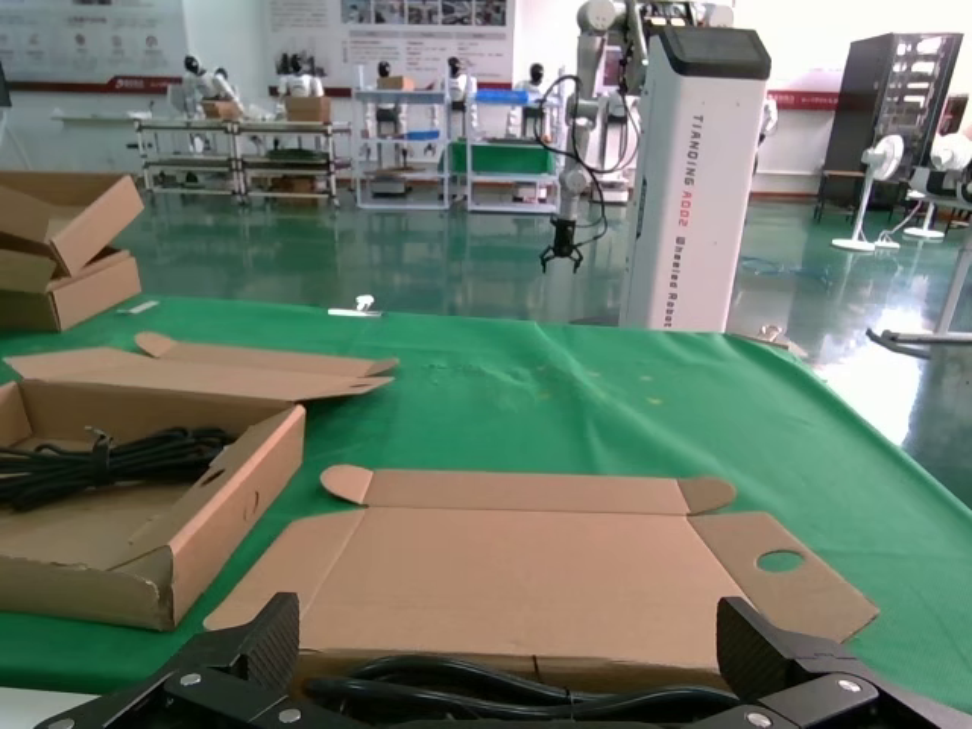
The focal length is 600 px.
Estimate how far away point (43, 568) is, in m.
0.29
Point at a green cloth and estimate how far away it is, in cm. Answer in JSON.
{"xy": [608, 412], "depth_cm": 55.3}
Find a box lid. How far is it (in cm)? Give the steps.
Pixel: (515, 570)
Edge pixels: (265, 552), (849, 581)
Apparent size = √((849 - 265)² + (581 - 552)²) = 585 px
Actual size ≈ 33.5 cm
Depth = focal length × actual size / apparent size = 600 × 33.5 / 585 = 34.4 cm
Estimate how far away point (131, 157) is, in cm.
440.7
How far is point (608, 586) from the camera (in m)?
0.31
